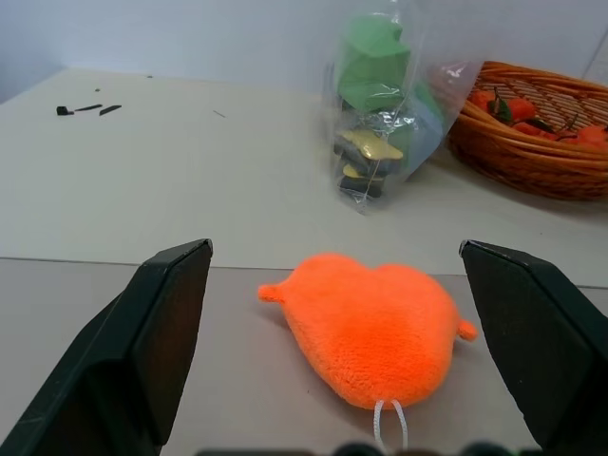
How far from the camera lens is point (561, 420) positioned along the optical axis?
0.214 feet

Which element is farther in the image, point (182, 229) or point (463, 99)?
point (463, 99)

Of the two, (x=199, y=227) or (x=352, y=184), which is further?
(x=352, y=184)

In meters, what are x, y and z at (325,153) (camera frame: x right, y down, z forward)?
(0.021, -0.074, 0.371)

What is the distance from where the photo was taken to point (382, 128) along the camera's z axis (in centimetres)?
31.3

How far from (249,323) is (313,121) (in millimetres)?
312

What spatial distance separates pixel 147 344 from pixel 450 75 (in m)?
0.333

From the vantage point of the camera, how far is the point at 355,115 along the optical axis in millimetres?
338

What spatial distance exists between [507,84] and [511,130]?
20.9cm

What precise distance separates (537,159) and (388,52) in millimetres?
161

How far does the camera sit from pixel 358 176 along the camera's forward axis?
12.86 inches

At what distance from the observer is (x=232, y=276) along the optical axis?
0.712 ft

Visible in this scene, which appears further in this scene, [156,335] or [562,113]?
[562,113]

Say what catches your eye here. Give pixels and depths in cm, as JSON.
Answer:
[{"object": "orange plush", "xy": [371, 327], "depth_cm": 16.7}]

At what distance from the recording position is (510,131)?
330mm

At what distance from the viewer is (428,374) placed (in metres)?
0.155

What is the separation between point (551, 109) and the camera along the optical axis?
19.40 inches

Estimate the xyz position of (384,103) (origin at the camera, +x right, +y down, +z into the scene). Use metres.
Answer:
(0.068, -0.106, 0.316)
